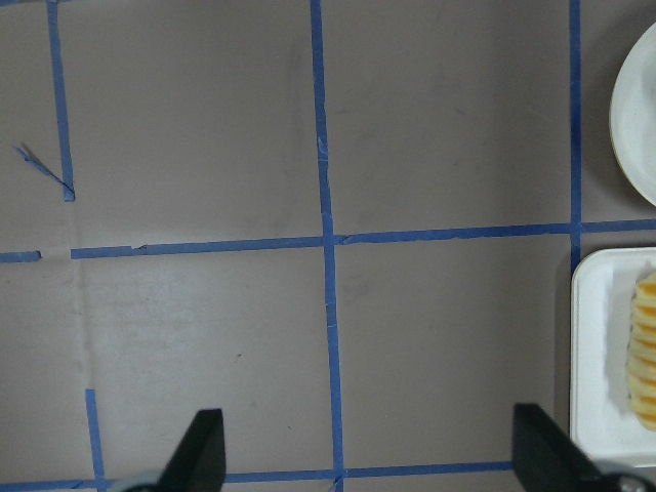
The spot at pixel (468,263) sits 46.2 centimetres from the camera.
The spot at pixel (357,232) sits 45.9 centimetres from the camera.
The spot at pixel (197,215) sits 45.8 centimetres from the camera.
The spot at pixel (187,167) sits 45.2 centimetres from the camera.
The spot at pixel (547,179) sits 45.3 centimetres from the camera.
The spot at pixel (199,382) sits 47.7 centimetres from the camera.
